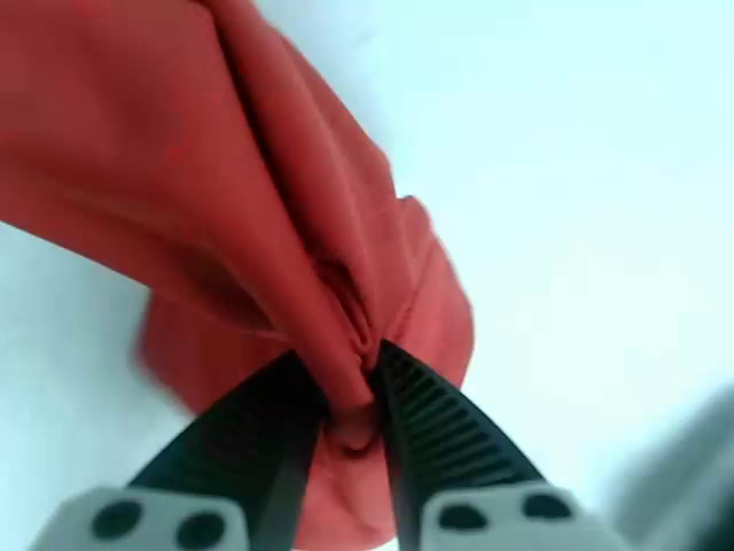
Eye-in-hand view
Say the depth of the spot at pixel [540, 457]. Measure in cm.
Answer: I'd say 25.9cm.
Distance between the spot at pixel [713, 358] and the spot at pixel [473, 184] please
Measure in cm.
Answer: Close to 15.4cm.
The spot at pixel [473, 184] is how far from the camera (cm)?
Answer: Close to 24.3cm.
